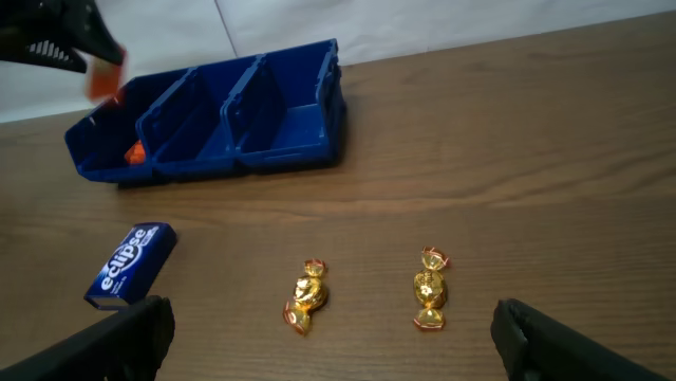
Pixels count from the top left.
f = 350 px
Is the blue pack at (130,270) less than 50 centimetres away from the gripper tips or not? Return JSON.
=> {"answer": true}
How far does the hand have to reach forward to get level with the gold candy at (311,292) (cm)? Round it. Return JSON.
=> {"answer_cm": 11}
